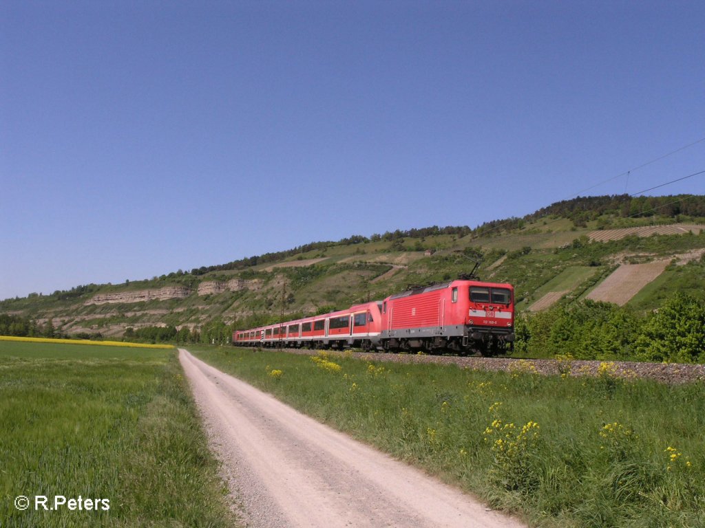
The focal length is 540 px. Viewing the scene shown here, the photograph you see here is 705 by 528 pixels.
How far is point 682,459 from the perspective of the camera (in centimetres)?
682

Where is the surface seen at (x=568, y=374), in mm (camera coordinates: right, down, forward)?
(6139, 3143, 15469)

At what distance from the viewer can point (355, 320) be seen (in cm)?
5038

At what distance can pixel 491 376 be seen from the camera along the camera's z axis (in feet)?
55.7

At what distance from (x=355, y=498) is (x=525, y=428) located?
9.17ft

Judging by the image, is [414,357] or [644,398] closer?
[644,398]

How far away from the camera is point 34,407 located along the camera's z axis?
46.4 feet

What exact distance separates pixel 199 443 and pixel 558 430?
284 inches

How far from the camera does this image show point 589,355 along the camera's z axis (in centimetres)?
4778

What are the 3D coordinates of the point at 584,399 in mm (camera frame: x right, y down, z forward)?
(4880, 2841, 11422)

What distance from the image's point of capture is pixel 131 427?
11.8 m

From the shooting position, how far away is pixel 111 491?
691cm

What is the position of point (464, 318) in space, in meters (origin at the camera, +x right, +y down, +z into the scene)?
(5.95, 2.91, 28.91)

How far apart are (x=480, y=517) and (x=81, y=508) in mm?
5030

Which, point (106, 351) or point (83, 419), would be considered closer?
point (83, 419)

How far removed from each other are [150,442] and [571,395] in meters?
8.80

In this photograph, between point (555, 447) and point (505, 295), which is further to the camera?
point (505, 295)

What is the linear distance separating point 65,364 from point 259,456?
36.8 metres

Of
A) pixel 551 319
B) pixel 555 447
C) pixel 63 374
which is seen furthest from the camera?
pixel 551 319

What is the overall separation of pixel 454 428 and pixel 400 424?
2063 mm

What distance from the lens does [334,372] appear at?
80.6ft

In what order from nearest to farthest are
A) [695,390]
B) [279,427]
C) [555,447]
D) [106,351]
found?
1. [555,447]
2. [695,390]
3. [279,427]
4. [106,351]

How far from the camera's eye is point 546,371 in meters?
17.7
